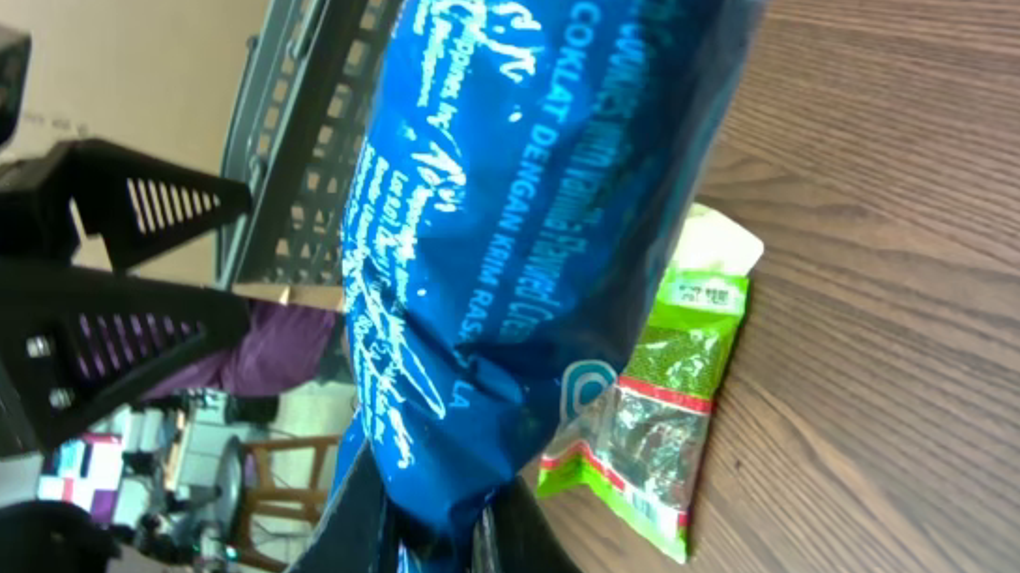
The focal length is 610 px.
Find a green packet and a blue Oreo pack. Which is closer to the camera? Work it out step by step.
Green packet: pixel (624, 450), depth ≈ 43.6 cm
Blue Oreo pack: pixel (582, 10), depth ≈ 5.5 cm
Comparison: 5.5 < 43.6
Answer: blue Oreo pack
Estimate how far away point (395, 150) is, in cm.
6.6
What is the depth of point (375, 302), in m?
0.070
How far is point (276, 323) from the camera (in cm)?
107.8
